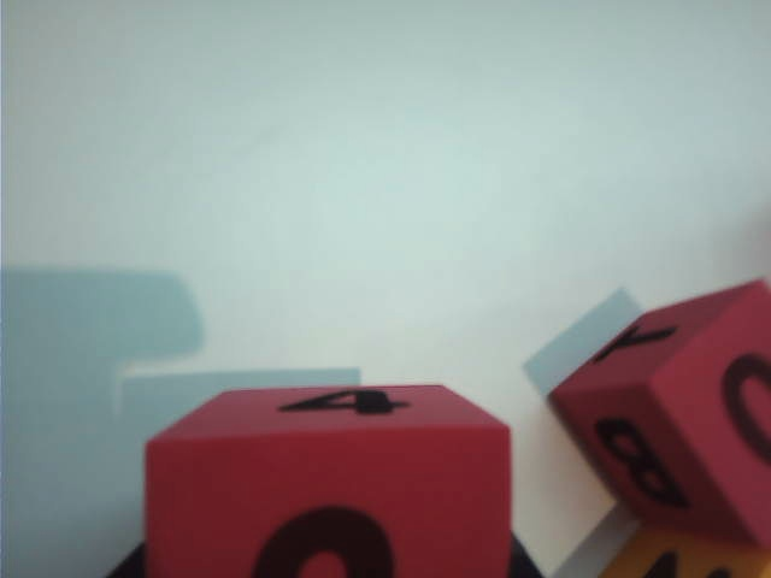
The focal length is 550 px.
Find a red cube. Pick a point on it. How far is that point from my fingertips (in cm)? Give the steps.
Where the fingertips would meet: pixel (342, 509), depth ≈ 9.5 cm
Red cube: pixel (376, 482), depth ≈ 7.6 cm
Forward = object depth - fingertip depth = 7.6 - 9.5 = -1.9 cm
Right of the fingertips ≈ 0.7 cm
Down from the fingertips ≈ -1.1 cm
Straight-line distance = √(forward² + right² + down²) = √((-1.9)² + 0.7² + (-1.1)²) = 2.3 cm
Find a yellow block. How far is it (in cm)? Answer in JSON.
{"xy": [657, 553], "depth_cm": 16.7}
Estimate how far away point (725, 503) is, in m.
0.140
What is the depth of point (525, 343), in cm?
18.9
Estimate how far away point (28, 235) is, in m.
0.159
